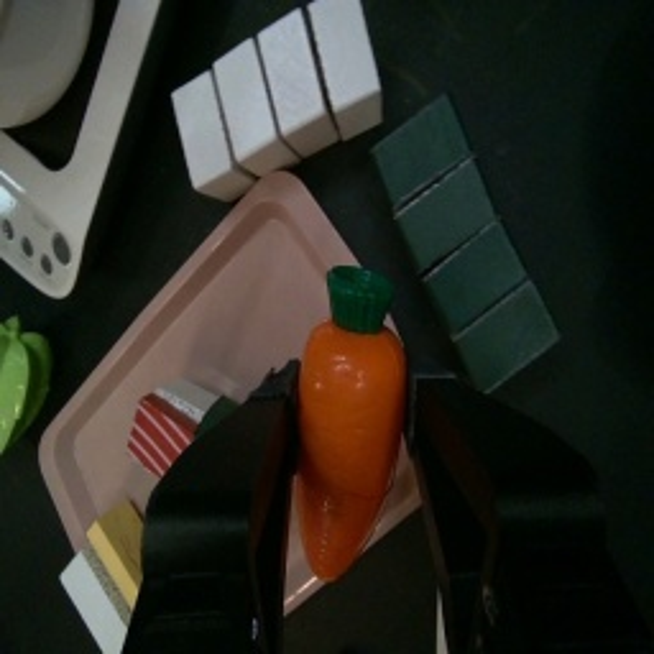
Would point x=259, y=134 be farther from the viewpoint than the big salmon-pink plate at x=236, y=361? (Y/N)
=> N
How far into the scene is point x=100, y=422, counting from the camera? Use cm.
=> 25.7 cm
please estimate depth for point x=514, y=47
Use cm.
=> 18.9 cm
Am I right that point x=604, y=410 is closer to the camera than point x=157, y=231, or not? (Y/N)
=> Y
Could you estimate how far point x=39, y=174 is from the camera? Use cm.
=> 21.1 cm
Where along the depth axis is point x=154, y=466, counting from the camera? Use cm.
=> 19.9 cm
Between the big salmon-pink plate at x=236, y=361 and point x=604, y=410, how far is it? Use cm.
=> 18.9 cm
